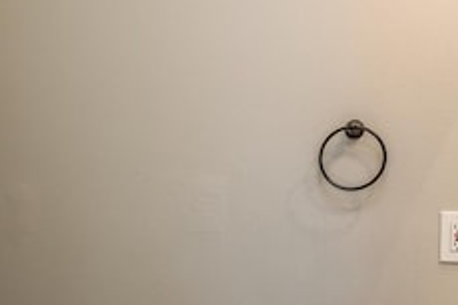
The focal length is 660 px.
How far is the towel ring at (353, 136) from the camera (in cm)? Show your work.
Edge pixels: (352, 119), (352, 193)
Actual span ≈ 18.1 cm
Apparent span = 193 − 119 = 74 px
Depth = focal length × actual span ÷ apparent span = 660 × 18.1 ÷ 74 = 161.4 cm
